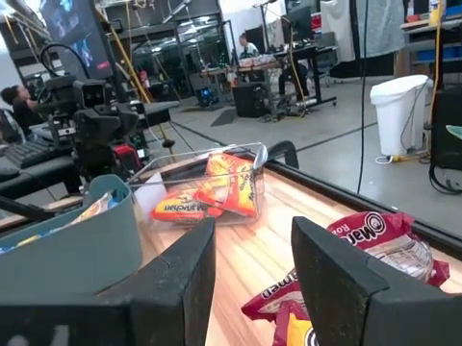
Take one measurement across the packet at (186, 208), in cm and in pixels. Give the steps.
Actual size ~ 5.8 cm
Endpoints: (184, 189), (188, 222)
Size in pixels = sqrt((188 - 184)**2 + (222 - 189)**2) = 33 px
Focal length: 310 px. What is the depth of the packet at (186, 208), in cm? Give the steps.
Distance from the camera = focal length * actual size / size in pixels = 310 * 5.8 / 33 = 54.5 cm
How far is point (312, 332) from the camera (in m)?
0.180
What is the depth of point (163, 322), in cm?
4.5
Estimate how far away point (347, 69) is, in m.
4.526
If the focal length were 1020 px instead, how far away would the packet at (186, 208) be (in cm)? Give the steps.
Distance from the camera = focal length * actual size / size in pixels = 1020 * 5.8 / 33 = 179.3 cm
